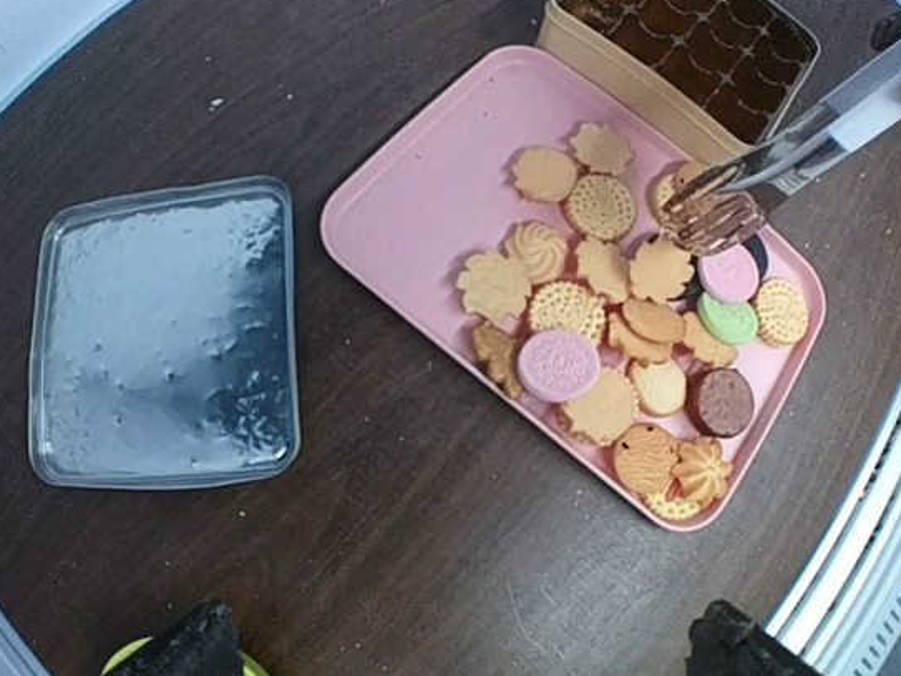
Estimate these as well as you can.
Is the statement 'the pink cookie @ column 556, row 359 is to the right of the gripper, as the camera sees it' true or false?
True.
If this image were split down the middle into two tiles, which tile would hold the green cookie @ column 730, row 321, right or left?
Right.
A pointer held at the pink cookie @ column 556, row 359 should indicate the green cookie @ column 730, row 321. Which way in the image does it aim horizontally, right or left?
Right.
